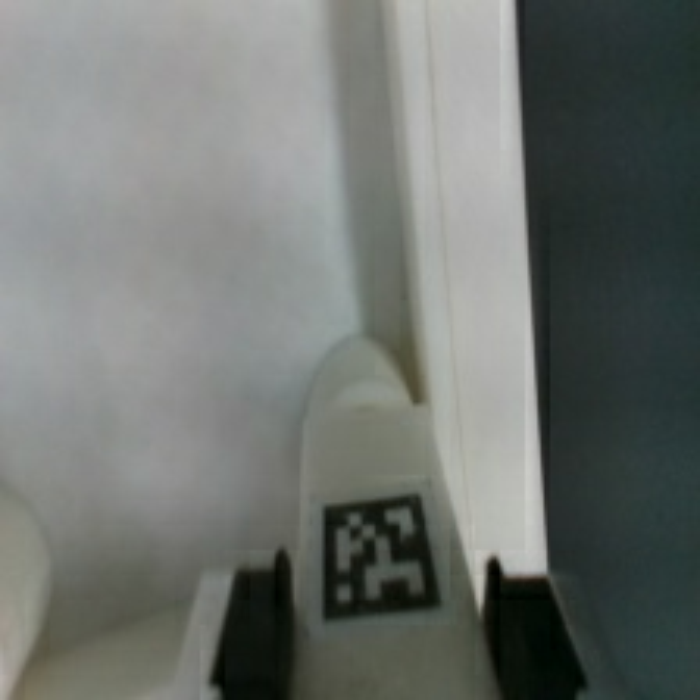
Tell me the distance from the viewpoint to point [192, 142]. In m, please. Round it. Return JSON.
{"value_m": 0.14}
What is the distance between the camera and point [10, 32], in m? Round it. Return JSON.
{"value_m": 0.13}
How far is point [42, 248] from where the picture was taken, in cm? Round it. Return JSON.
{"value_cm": 14}
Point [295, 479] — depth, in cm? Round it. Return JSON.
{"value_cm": 16}
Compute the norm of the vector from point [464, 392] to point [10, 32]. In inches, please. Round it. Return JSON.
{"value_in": 5}
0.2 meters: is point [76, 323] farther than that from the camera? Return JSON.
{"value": false}
